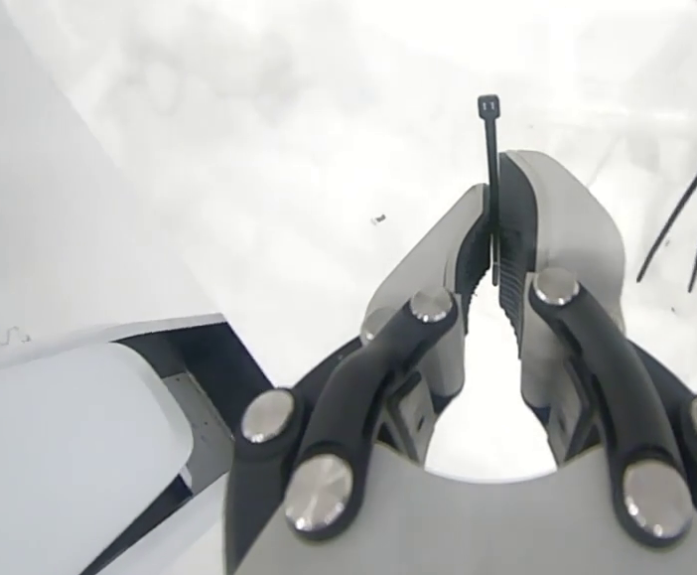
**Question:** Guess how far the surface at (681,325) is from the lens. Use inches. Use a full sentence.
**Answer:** In this image, the depth of the surface at (681,325) is roughly 6.9 inches.

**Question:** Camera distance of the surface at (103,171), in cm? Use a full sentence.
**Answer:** Measured from the camera, the surface at (103,171) is 224.7 centimetres away.

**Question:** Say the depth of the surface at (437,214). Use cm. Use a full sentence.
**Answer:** The camera sees the surface at (437,214) at a depth of 24.7 centimetres.

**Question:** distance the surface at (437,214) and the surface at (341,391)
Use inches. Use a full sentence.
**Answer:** The 3D distance between the surface at (437,214) and the surface at (341,391) comes to 7.2 inches.

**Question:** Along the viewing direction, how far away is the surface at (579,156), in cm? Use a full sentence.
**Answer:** From where the picture was taken, the surface at (579,156) is about 17.7 centimetres away.

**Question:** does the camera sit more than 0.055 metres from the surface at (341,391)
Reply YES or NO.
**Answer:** YES

